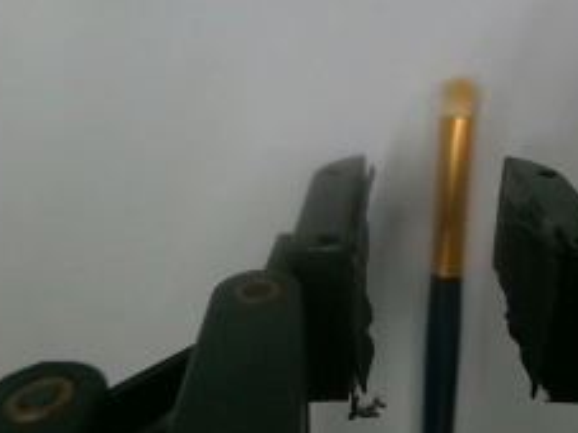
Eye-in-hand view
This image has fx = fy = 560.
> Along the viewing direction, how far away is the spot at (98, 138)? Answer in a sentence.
Looking through the camera, the spot at (98, 138) is about 13.2 cm away.
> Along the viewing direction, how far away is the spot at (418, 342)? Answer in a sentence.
Looking through the camera, the spot at (418, 342) is about 13.2 cm away.
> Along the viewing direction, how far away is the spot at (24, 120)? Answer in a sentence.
Looking through the camera, the spot at (24, 120) is about 13.3 cm away.
